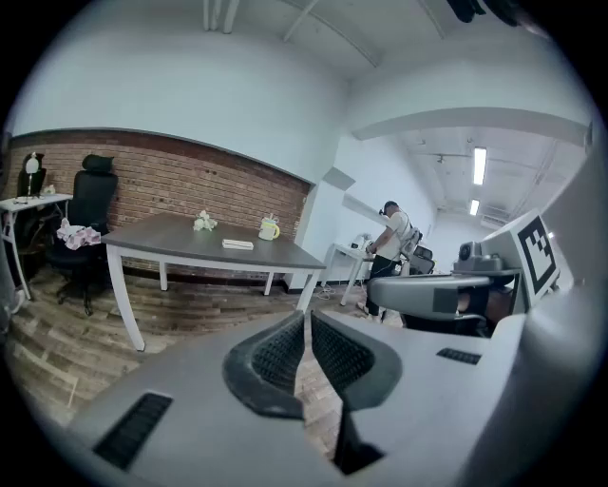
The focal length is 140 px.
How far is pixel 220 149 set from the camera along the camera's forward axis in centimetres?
107.3

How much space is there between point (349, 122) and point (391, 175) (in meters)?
1.49

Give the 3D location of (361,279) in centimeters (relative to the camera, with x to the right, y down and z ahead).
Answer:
(117.5, 76.5, 284.8)

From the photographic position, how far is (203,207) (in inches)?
46.65

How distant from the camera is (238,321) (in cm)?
108.8

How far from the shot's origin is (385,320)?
1.65 m

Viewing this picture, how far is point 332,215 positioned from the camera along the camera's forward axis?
173.1 cm

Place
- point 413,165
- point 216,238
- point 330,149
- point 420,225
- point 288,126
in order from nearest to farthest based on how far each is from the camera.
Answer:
point 216,238 < point 288,126 < point 330,149 < point 413,165 < point 420,225

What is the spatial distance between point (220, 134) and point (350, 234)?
2144 millimetres

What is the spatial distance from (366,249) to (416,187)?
9.120ft

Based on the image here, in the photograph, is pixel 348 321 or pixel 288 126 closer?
pixel 348 321

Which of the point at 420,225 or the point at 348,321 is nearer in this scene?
the point at 348,321

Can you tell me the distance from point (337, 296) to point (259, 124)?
2.37 meters

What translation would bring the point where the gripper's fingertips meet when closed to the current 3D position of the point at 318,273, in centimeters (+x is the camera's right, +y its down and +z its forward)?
(7.7, 14.4, 79.6)

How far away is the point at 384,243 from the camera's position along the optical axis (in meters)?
1.60

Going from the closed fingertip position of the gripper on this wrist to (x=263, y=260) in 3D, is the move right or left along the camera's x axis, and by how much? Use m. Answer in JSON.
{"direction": "left", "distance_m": 0.215}

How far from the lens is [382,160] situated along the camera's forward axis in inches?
83.24

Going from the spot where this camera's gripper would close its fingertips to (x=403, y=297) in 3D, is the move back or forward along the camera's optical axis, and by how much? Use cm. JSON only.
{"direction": "back", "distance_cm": 2.0}

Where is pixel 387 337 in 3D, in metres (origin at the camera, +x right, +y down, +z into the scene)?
(0.042, 0.048, 0.060)

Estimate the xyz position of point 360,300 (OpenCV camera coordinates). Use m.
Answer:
(0.890, 0.928, 2.146)

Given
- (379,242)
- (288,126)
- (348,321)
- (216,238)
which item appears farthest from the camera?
(379,242)

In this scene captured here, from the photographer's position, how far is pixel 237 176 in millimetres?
1262

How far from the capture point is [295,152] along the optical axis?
52.97 inches

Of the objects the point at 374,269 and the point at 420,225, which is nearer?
the point at 374,269

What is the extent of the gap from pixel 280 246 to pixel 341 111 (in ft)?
6.11

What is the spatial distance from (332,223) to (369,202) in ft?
3.07

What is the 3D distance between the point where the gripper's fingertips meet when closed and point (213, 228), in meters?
1.08
